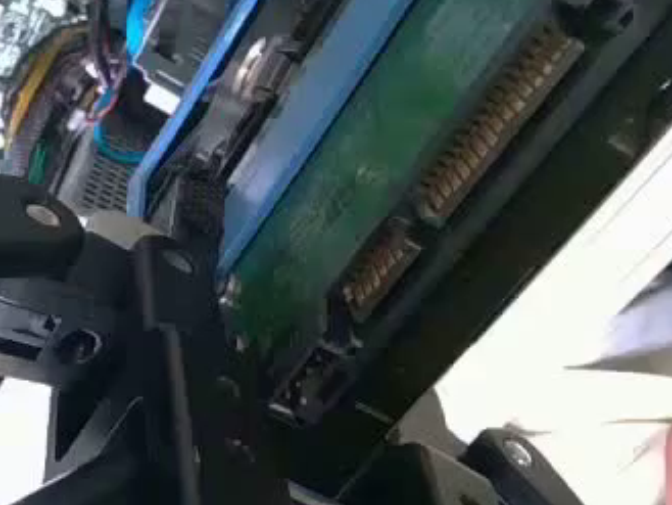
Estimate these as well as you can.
1. How far is pixel 560,166 from where the picture was taken?
A) 6.1 inches
B) 3.6 inches
C) 2.2 inches
B)
2. Roughly how far is pixel 303,346 from pixel 483,362 in the actual scene?
A) 18.9 inches
B) 9.7 inches
A)
3. From where this photo was taken, how far away is pixel 141,277?
A) 4.1 inches
B) 2.2 inches
A)
4. Camera-to-pixel 356,7 range?
A) 5.1 inches
B) 1.6 inches
C) 2.9 inches
A)
